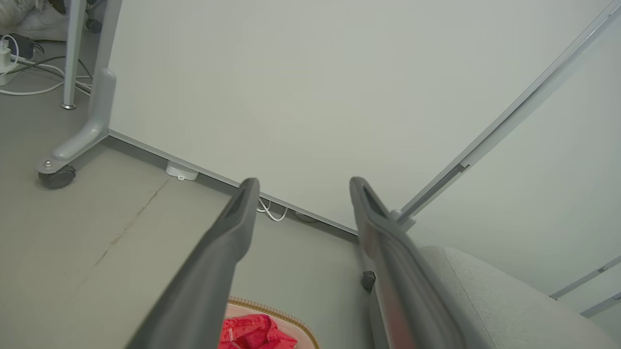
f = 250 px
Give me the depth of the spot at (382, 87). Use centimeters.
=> It's about 65.0 cm away.
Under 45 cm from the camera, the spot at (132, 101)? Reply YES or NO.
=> NO
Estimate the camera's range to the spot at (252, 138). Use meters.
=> Around 0.723 m.
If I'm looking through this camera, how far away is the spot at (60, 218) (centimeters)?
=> Around 53.1 cm.
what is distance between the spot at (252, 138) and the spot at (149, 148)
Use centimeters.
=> Close to 31.3 cm.
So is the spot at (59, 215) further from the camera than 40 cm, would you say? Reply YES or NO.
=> YES
